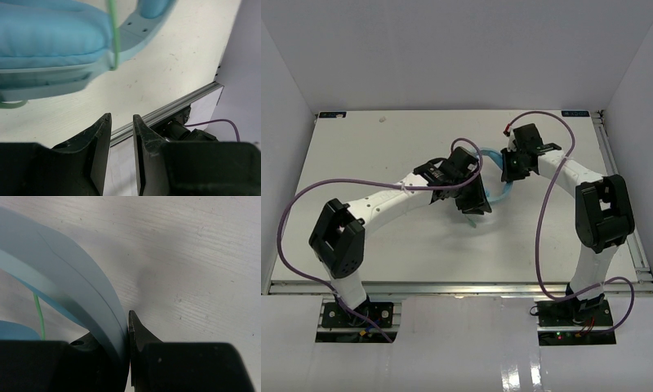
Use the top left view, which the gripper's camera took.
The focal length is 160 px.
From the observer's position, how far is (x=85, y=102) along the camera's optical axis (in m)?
0.274

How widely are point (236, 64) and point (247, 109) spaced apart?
0.546ft

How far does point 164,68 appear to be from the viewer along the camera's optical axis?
356mm

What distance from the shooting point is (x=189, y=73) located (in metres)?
0.425

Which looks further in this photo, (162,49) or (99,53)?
(162,49)

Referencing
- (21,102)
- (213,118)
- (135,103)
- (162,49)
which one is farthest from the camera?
(213,118)

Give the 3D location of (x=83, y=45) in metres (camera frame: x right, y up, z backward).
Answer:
(-0.024, 0.029, -0.085)

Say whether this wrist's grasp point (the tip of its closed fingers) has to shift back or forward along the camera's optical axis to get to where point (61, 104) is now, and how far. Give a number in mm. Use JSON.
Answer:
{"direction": "forward", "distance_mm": 100}

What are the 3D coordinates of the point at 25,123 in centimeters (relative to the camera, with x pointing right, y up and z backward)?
(-14.9, -3.4, -23.0)

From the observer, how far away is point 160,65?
34.3cm

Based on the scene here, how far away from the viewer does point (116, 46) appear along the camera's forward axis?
0.382 ft

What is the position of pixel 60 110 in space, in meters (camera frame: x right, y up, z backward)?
(-0.107, -0.018, -0.254)

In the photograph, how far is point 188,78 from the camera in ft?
1.432

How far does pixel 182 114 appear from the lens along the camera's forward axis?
1.664 ft

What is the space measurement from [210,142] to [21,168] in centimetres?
4.0

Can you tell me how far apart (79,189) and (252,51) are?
23.81 inches

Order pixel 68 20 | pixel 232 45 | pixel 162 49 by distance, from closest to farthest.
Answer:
pixel 68 20, pixel 162 49, pixel 232 45

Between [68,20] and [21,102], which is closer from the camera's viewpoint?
[68,20]

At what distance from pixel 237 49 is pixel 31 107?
0.593 m

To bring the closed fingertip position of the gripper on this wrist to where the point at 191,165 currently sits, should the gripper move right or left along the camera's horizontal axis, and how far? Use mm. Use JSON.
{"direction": "right", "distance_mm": 18}

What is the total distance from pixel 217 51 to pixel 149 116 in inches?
10.76

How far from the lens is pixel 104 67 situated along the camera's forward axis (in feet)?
0.391

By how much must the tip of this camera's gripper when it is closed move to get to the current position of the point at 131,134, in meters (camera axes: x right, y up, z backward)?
(0.017, -0.071, -0.254)

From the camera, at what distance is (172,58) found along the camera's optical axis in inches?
13.99

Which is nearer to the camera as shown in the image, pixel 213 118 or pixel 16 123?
pixel 16 123

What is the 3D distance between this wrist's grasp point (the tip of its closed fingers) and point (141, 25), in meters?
0.088

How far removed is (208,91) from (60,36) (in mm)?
587
